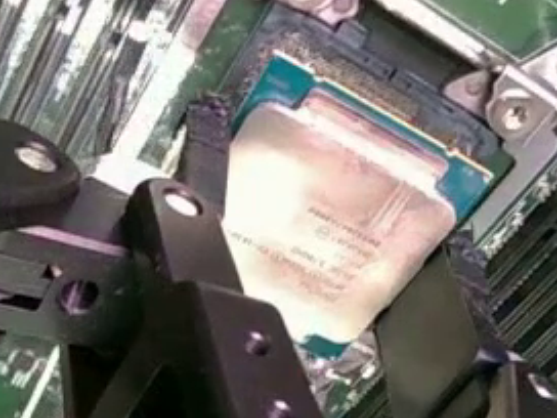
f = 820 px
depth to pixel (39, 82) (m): 0.156
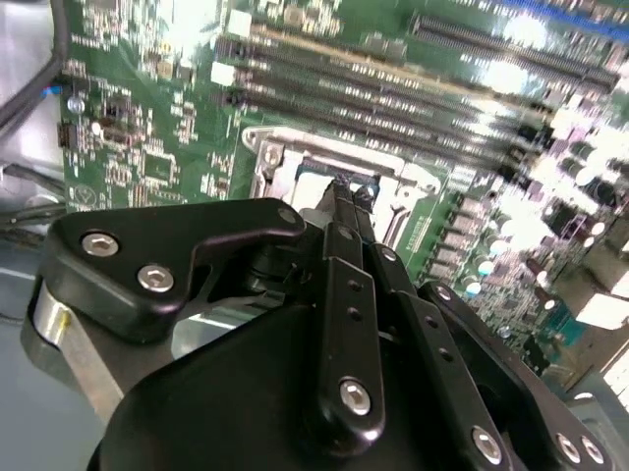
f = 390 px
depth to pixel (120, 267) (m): 0.070
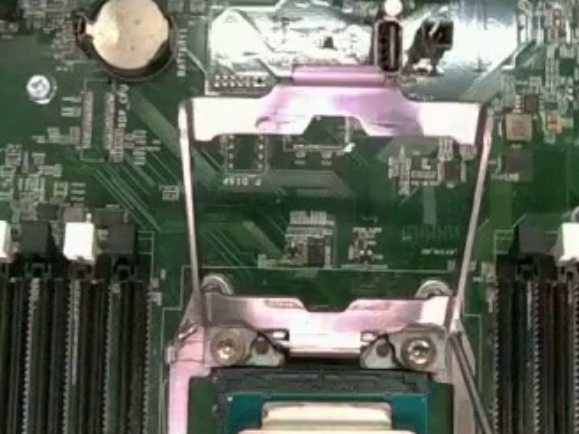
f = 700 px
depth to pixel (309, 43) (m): 0.183
